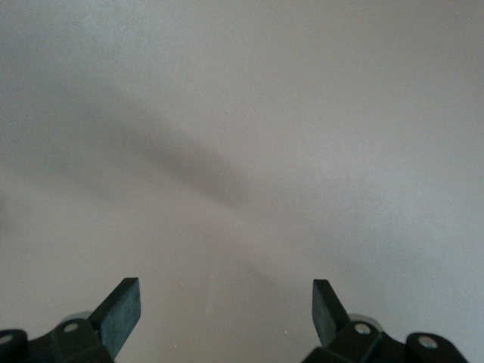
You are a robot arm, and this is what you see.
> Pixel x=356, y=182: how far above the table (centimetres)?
0.0 cm.
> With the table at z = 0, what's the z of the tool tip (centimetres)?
10.6 cm.
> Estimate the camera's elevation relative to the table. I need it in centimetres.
25.2 cm.
